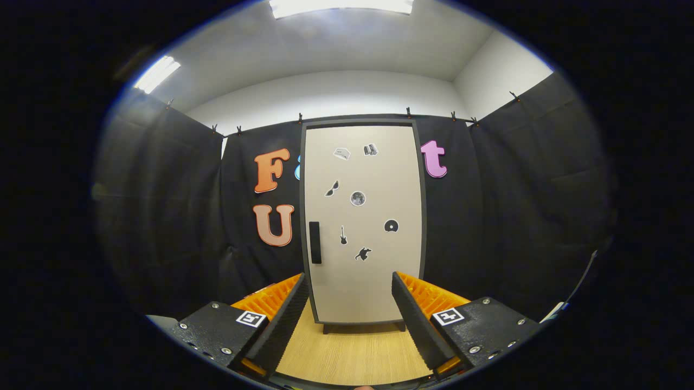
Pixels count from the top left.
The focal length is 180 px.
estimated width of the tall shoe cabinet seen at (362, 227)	0.314 meters
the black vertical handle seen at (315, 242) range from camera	0.440 meters
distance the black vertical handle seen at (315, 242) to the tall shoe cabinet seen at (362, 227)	0.129 meters
